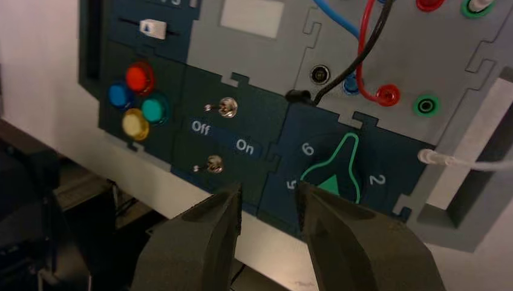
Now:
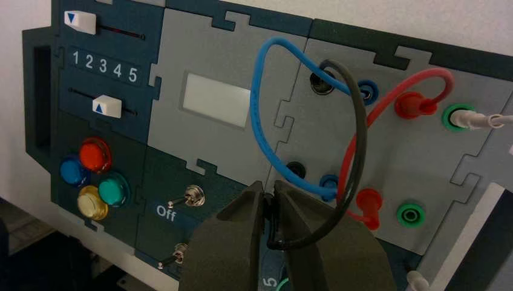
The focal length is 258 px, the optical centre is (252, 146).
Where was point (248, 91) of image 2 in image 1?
[281, 4]
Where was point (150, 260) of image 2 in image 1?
[185, 176]
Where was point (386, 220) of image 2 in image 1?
[403, 113]
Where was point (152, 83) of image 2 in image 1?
[193, 5]
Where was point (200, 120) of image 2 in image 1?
[235, 35]
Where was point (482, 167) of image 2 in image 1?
[497, 51]
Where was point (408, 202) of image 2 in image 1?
[425, 93]
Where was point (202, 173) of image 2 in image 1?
[236, 85]
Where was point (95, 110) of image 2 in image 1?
[143, 30]
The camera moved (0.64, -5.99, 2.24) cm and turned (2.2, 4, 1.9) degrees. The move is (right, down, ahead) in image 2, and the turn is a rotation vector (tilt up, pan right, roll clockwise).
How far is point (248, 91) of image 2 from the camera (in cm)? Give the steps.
Same point in image 1: (281, 4)
Lens distortion: small
With the camera's turn undone = (281, 4) rotated by (-2.2, -4, -1.9) degrees = (258, 17)
Parallax in y = 17 - 91 = -74 px
Pixels from centre = 17 - 146 = -129 px
Depth = (focal length * move down - pixels from centre * move ahead) / parallax = (258 * (-5.99) - (-129) * 2.24) / (-74) = (-1545.42 - (-288.96)) / (-74) = -1256.46 / (-74) = 17.0 cm
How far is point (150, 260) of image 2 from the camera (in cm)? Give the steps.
Same point in image 1: (185, 176)
Lens distortion: small
With the camera's turn undone = (185, 176) rotated by (-2.2, -4, -1.9) degrees = (166, 189)
Parallax in y = 189 - 260 = -71 px
Pixels from centre = 189 - 146 = 43 px
Depth = (focal length * move down - pixels from centre * move ahead) / parallax = (258 * (-5.99) - 43 * 2.24) / (-71) = (-1545.42 - 96.32) / (-71) = -1641.74 / (-71) = 23.1 cm
